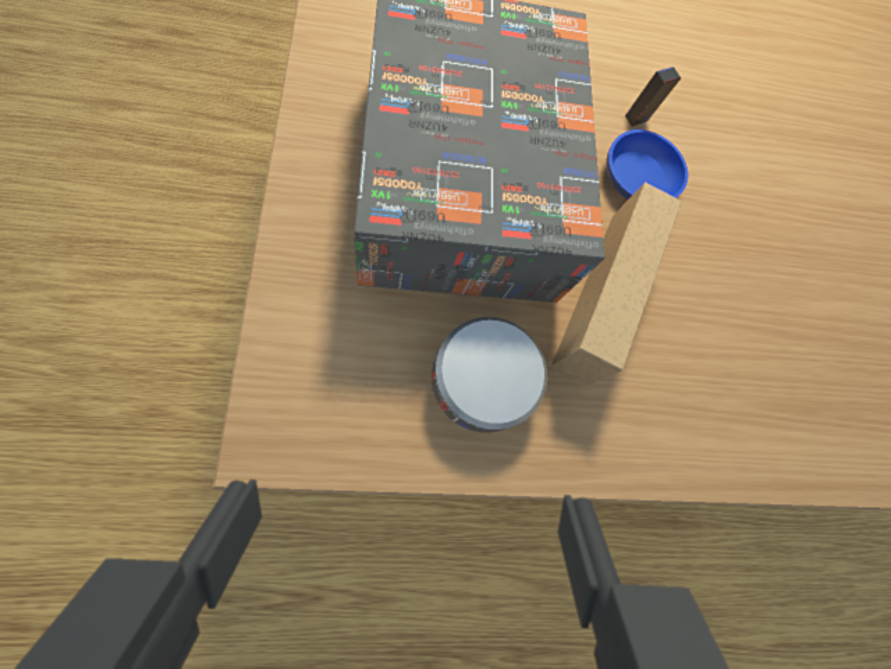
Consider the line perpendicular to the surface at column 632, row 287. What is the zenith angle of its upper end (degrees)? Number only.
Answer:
0
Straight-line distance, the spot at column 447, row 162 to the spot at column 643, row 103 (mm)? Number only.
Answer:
251
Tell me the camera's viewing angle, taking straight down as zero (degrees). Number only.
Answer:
19
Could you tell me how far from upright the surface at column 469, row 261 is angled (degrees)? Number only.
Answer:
0
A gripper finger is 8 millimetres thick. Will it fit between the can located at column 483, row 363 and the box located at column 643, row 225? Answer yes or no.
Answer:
yes
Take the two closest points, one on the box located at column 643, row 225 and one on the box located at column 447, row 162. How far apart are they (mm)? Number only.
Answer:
16
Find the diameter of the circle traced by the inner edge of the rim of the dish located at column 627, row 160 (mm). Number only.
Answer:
74
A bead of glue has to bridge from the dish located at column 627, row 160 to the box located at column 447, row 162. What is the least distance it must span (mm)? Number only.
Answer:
50
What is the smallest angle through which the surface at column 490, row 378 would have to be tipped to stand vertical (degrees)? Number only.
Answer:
90
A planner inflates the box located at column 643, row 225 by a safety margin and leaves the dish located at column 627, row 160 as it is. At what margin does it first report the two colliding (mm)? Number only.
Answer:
17
